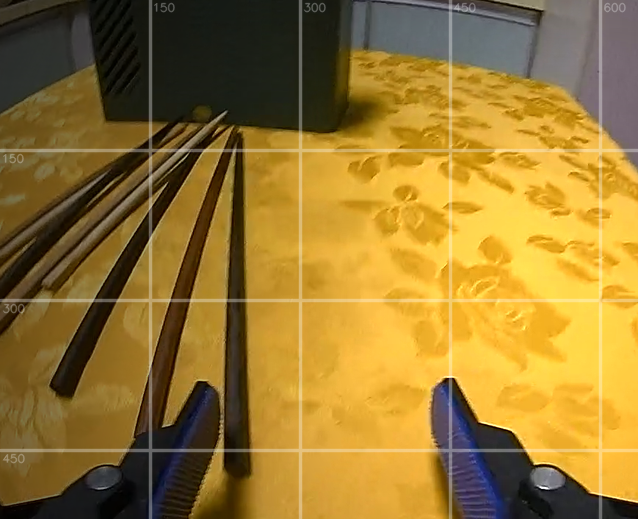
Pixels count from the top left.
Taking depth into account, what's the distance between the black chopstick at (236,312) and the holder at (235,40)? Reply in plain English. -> Approximately 8.4 inches.
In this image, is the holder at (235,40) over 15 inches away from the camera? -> no
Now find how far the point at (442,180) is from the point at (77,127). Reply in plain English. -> ~12.3 inches
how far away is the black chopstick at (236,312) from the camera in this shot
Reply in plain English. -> That's 7.1 inches.
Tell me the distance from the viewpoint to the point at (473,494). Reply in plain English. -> I'd say 3.1 inches.
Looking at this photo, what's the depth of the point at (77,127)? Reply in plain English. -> The camera is 13.9 inches from the point at (77,127).
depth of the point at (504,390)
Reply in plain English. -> I'd say 6.0 inches.
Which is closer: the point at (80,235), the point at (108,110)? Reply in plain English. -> The nearer one is the point at (80,235).
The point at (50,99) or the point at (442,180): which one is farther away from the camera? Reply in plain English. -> I'd go with the point at (50,99).
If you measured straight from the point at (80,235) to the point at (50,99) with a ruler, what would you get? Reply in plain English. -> Looks like 13.0 inches.
